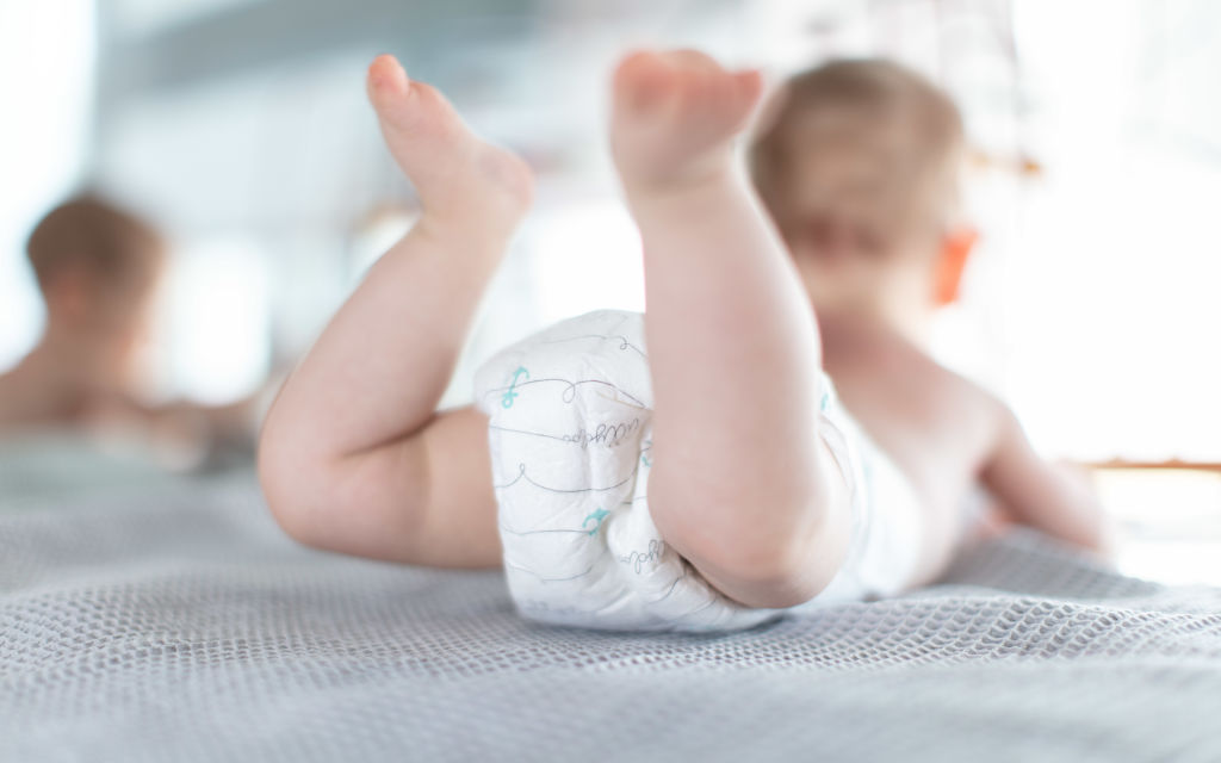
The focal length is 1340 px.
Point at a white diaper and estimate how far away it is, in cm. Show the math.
Location: (603, 490)
Edges: (490, 439), (907, 577)
Apparent size = √((907 − 490)² + (577 − 439)²) = 439 px
True size ≈ 19.6 cm
Distance from the camera = focal length × true size ÷ apparent size = 1340 × 19.6 ÷ 439 = 59.8 cm
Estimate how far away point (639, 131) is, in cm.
47.7
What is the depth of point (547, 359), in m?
0.606
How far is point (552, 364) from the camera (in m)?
0.602
